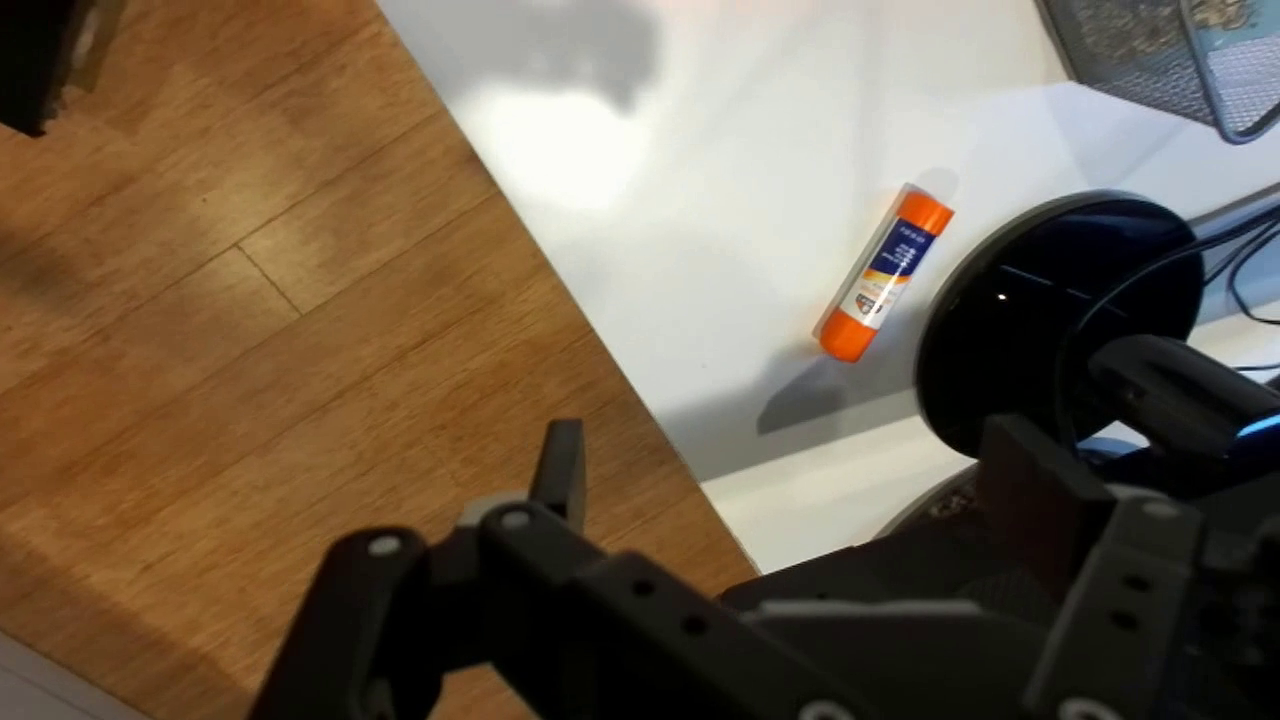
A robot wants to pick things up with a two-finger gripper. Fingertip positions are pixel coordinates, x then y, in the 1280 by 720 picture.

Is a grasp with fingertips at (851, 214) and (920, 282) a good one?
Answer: Yes

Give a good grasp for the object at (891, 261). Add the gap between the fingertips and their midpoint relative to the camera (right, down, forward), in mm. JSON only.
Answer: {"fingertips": [[847, 218], [899, 314]], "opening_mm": 78, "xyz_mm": [138, -57, 440]}

